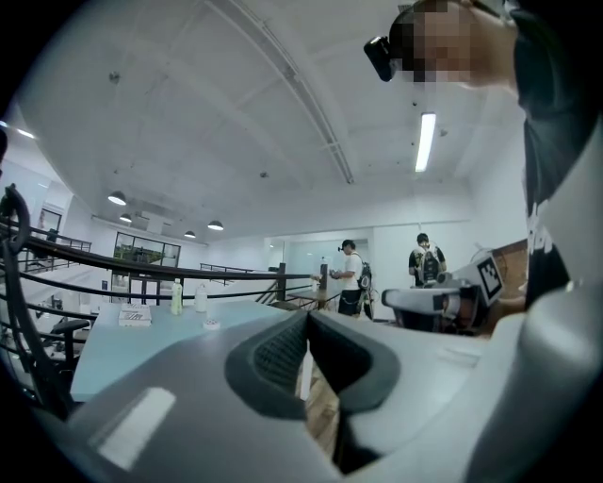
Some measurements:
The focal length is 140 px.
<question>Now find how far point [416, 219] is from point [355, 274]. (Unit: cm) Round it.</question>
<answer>It comes to 221 centimetres.</answer>
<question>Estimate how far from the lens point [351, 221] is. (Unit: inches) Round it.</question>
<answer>Around 144 inches.</answer>
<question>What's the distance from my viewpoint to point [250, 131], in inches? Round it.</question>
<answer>It's roughly 91 inches from the lens.</answer>
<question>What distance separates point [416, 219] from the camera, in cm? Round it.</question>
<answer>It's roughly 285 centimetres from the lens.</answer>
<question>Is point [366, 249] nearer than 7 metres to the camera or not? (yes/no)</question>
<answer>Yes.</answer>
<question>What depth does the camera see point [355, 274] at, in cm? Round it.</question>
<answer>The camera is 215 centimetres from point [355, 274].</answer>
